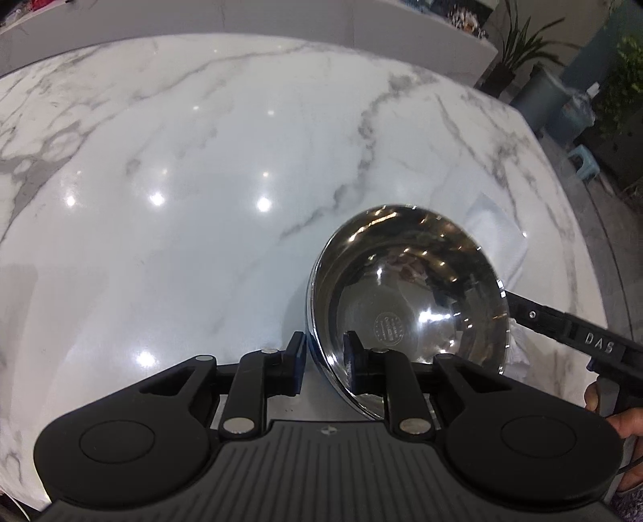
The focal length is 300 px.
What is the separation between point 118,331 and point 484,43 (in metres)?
1.76

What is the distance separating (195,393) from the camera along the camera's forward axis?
71mm

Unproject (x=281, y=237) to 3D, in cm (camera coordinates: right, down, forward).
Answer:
(-3.5, -2.4, 23.1)

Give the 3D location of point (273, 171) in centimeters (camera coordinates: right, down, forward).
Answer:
(-4.7, -8.5, 25.2)

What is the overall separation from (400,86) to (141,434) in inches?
18.35

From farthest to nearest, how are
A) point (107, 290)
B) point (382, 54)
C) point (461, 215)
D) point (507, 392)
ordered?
point (382, 54)
point (461, 215)
point (107, 290)
point (507, 392)

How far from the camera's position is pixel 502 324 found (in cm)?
16.6

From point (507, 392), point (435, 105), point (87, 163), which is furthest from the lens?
point (435, 105)

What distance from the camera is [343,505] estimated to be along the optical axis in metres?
0.04

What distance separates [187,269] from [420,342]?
170 mm

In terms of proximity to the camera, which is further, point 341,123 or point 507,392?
point 341,123

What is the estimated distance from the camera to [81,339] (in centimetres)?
15.7

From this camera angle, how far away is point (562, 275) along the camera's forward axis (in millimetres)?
324

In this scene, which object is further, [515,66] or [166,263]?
[515,66]

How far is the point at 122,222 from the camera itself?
19.7 cm

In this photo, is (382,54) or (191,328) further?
(382,54)

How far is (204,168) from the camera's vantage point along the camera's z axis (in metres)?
0.23

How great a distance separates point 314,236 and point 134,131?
0.21 m

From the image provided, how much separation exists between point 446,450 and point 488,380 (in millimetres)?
38

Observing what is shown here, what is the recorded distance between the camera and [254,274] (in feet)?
0.70

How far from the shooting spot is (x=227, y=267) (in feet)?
0.69

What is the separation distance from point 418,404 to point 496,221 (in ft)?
1.04

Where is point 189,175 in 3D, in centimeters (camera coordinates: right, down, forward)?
(-11.7, -7.9, 22.9)
